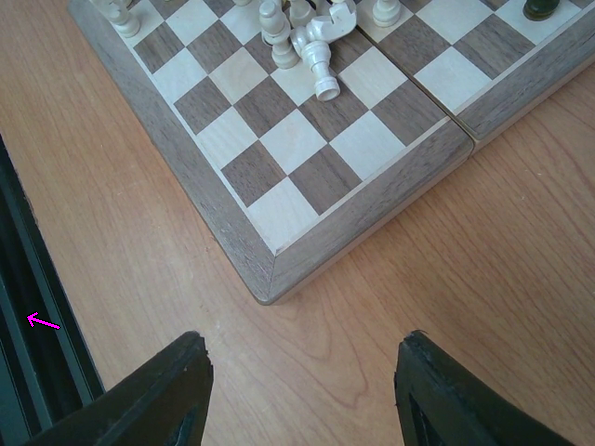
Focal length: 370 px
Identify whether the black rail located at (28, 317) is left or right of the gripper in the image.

left

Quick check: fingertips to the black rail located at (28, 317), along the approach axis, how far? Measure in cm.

13.0 centimeters

